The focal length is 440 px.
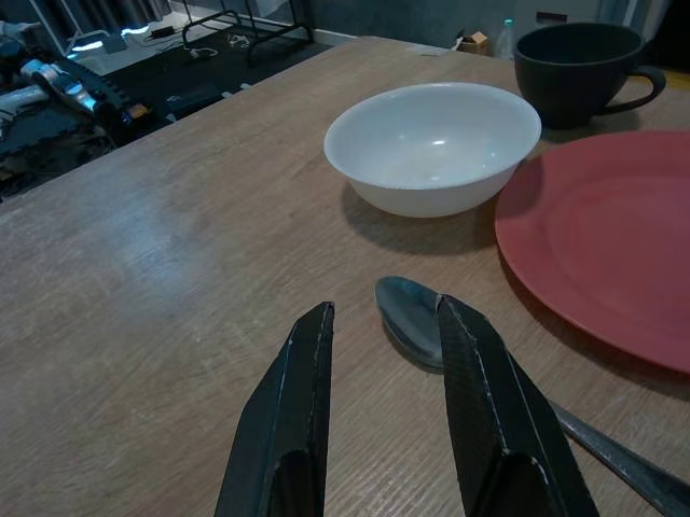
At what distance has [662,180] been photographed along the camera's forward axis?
0.312 m

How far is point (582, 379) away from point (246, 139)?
38.8 cm

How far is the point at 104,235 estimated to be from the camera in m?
0.382

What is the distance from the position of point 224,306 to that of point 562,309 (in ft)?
0.682

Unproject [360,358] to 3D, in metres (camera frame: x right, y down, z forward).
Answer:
(0.006, 0.057, 0.252)

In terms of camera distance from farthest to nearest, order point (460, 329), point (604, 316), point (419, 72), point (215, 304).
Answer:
point (419, 72), point (215, 304), point (604, 316), point (460, 329)

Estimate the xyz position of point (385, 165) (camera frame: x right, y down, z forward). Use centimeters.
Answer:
(3.0, -7.9, 37.2)

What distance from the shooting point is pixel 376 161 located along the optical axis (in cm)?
37.3

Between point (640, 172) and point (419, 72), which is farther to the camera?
point (419, 72)

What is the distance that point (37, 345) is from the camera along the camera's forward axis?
0.300 m

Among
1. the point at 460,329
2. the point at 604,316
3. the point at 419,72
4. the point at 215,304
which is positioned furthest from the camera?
the point at 419,72

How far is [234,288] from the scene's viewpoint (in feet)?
1.019

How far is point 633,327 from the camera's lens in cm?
22.6

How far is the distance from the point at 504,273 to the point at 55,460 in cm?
27.8

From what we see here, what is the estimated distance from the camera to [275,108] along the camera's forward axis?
0.515m

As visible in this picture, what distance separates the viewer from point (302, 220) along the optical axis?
13.96 inches

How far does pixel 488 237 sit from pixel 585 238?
2.38 inches

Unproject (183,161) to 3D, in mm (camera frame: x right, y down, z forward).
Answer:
(-175, -103, 463)

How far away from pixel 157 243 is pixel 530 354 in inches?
11.37

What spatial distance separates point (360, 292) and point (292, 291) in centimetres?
4.7

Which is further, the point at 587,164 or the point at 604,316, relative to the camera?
the point at 587,164

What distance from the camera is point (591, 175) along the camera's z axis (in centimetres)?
32.4
